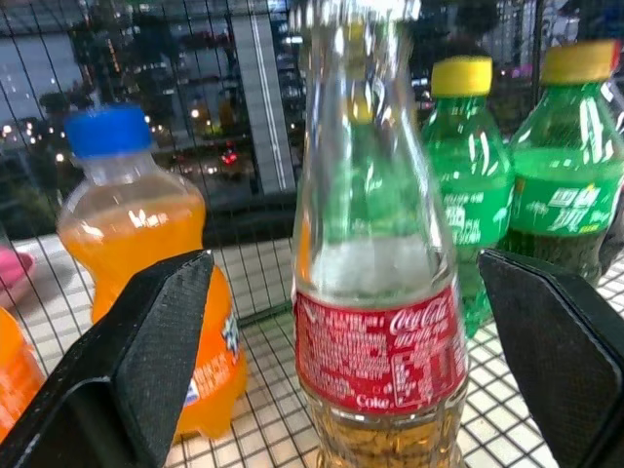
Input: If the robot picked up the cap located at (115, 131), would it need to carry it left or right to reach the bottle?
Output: right
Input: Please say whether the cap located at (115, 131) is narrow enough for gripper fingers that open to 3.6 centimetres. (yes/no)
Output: yes
